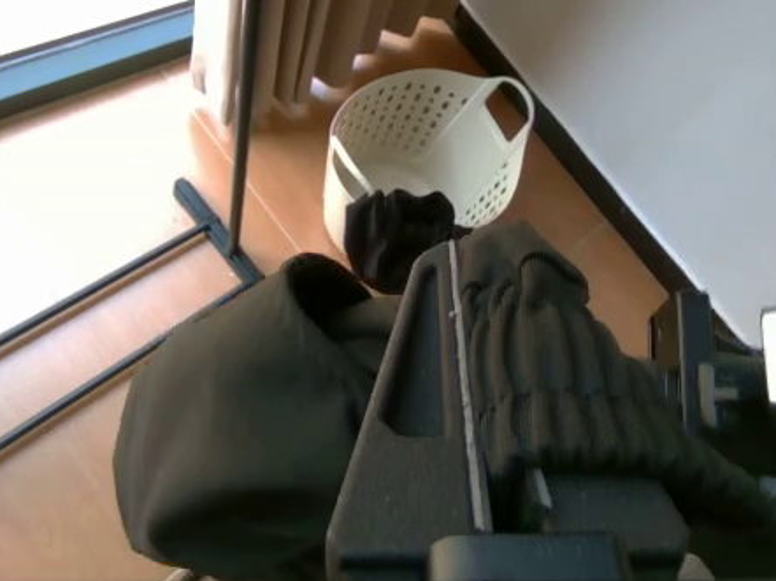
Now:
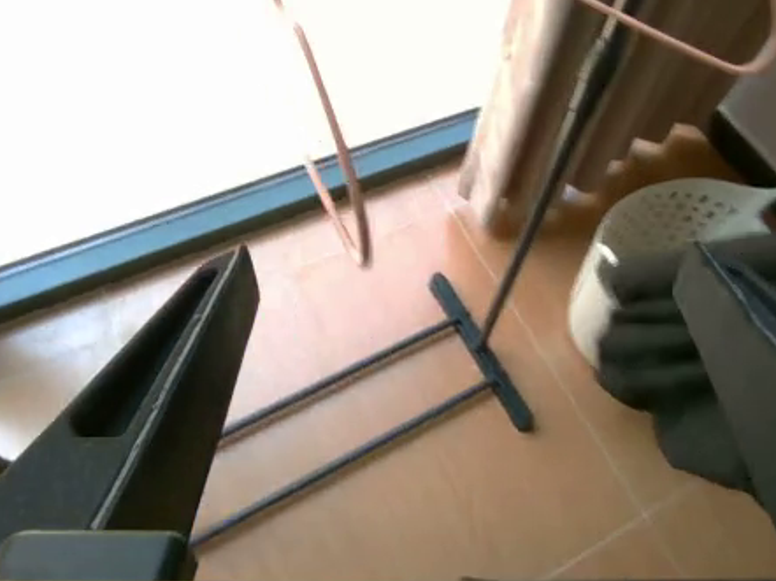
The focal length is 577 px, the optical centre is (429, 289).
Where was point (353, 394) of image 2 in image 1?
[95, 314]
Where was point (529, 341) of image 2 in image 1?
[287, 243]
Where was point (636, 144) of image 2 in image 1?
[384, 37]
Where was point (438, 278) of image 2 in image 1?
[182, 184]
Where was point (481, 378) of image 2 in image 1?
[239, 282]
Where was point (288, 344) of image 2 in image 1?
[5, 270]
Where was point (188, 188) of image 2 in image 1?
out of view
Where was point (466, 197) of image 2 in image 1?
[203, 93]
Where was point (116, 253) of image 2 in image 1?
out of view
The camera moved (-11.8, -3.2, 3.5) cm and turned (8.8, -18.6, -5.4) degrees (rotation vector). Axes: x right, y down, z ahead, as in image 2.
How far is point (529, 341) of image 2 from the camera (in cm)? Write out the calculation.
Match in image 1: (287, 243)
Lens distortion: small
Corrected for the turn = (287, 243) rotated by (-8.8, 18.6, 5.4) degrees = (478, 328)
Disparity in x = 478 - 529 = -51 px
Pixels from centre = 478 - 429 = 49 px
Depth = (focal length · move right - pixels from centre · move ahead) / disparity = (577 · (-11.8) - 49 · 3.5) / (-51) = (-6808.6 - 171.5) / (-51) = -6980.1 / (-51) = 136.9 cm
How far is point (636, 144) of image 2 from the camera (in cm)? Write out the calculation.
Match in image 1: (384, 37)
Lens distortion: small
Corrected for the turn = (384, 37) rotated by (-8.8, 18.6, 5.4) degrees = (592, 136)
Disparity in x = 592 - 636 = -44 px
Pixels from centre = 592 - 429 = 163 px
Depth = (focal length · move right - pixels from centre · move ahead) / disparity = (577 · (-11.8) - 163 · 3.5) / (-44) = (-6808.6 - 570.5) / (-44) = -7379.1 / (-44) = 167.7 cm
